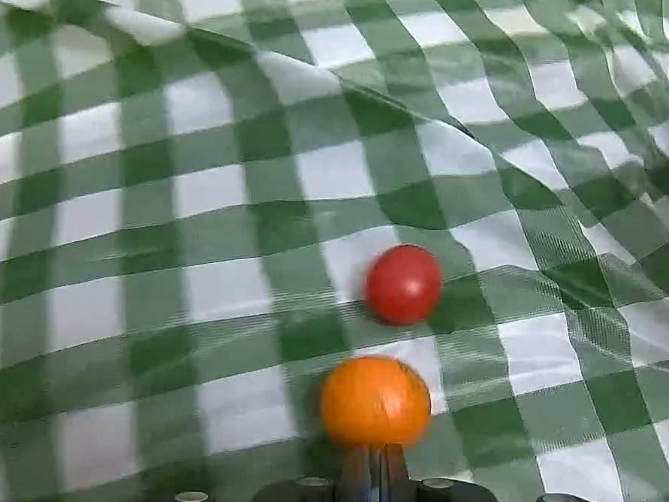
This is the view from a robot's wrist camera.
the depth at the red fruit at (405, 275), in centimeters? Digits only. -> 21.5
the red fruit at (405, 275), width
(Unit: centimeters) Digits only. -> 2.9
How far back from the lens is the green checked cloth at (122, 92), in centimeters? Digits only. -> 26.0
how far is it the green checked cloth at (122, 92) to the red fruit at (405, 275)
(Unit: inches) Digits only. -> 7.3
